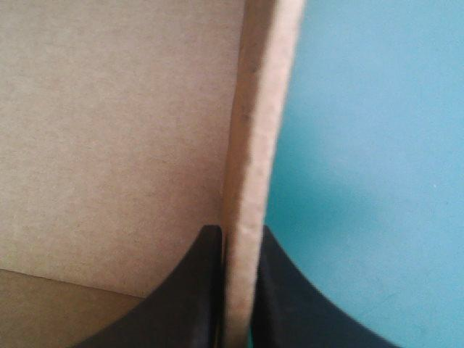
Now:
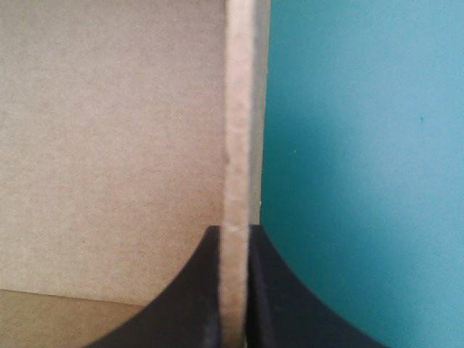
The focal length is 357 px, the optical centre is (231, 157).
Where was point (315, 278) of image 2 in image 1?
out of view
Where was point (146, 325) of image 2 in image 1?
on the gripper
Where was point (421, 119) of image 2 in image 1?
out of view
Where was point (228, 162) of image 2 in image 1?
moved
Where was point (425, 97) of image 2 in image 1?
out of view
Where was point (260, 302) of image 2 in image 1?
on the gripper
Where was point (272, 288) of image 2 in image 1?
on the gripper
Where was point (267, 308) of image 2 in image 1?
on the gripper
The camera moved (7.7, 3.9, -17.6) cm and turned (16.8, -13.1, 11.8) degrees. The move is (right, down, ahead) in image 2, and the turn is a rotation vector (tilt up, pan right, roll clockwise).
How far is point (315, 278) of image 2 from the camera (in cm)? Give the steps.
Match in image 1: out of view, so can't triangulate
Depth ≈ 28.7 cm
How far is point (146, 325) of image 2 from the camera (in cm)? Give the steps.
Match in image 1: it moves with the camera, so can't triangulate
Depth ≈ 6.5 cm
